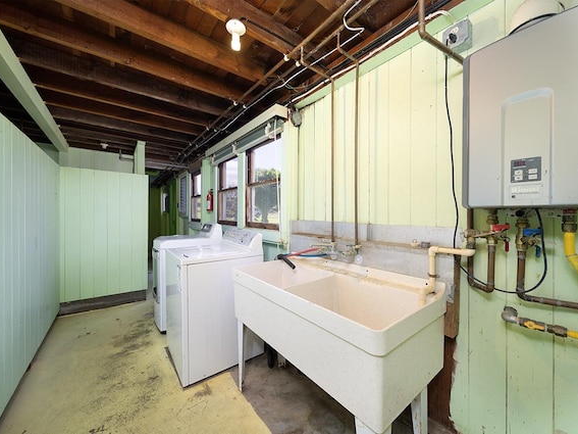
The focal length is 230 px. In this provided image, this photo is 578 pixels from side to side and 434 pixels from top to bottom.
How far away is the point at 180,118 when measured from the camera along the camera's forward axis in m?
2.99

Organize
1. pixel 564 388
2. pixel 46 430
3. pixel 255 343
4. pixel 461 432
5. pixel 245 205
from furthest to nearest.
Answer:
pixel 245 205, pixel 255 343, pixel 46 430, pixel 461 432, pixel 564 388

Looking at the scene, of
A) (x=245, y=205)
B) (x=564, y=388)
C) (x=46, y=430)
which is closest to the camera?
(x=564, y=388)

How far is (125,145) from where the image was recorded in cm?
432

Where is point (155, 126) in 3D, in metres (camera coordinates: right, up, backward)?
(-1.82, 1.25, -3.26)

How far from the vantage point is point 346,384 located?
0.92m

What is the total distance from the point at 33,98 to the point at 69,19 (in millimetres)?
991

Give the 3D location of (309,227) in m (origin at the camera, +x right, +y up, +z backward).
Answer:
(0.19, -0.09, -2.04)

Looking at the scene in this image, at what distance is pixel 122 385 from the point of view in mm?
1823

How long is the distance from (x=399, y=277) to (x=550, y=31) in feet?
3.87

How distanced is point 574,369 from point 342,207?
4.43 feet

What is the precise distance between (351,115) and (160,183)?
7.40 metres

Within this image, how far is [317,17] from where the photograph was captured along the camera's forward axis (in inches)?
60.6

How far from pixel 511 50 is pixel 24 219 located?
10.6ft

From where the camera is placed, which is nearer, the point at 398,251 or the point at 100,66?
the point at 398,251

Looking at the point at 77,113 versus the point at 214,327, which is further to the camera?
the point at 77,113

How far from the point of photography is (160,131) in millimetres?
3673

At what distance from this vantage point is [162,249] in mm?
2476

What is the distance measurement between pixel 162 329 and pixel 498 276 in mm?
2999

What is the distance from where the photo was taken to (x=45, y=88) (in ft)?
7.75

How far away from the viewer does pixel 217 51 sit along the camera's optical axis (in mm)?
1811

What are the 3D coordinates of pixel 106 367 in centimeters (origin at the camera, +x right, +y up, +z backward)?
(-155, -128, -205)
